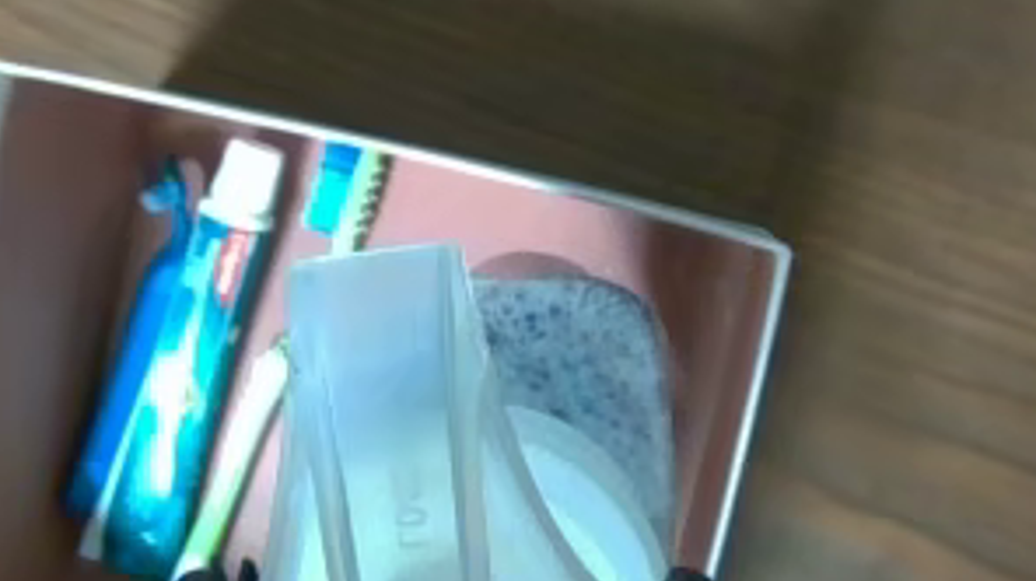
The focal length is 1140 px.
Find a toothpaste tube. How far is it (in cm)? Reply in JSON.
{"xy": [141, 463], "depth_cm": 34.4}
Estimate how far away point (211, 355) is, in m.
0.34
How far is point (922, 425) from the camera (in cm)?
31.4
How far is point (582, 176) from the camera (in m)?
0.33
